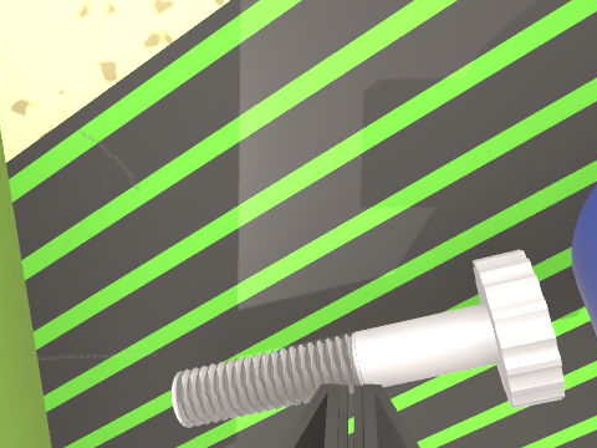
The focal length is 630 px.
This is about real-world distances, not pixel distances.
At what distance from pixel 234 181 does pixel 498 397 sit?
79mm

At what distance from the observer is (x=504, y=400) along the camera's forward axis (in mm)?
145

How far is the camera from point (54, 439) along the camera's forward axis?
0.159 m

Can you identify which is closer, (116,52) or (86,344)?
(116,52)

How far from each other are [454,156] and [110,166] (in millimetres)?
68

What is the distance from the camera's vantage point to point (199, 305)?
5.48 inches

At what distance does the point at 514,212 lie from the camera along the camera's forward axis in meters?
0.124

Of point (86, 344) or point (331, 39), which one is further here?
point (86, 344)

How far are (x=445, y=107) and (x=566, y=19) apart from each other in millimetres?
25

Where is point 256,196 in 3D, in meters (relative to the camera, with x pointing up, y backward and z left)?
(0.006, -0.127, 0.008)

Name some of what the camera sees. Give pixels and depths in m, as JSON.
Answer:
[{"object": "bolt", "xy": [397, 354], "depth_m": 0.118}]

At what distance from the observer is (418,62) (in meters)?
0.113

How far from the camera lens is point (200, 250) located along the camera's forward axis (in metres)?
0.133

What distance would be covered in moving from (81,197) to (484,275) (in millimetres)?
81

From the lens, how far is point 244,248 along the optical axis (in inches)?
5.21

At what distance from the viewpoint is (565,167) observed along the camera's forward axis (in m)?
0.120

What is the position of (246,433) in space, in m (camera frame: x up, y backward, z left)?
(-0.051, -0.154, 0.013)
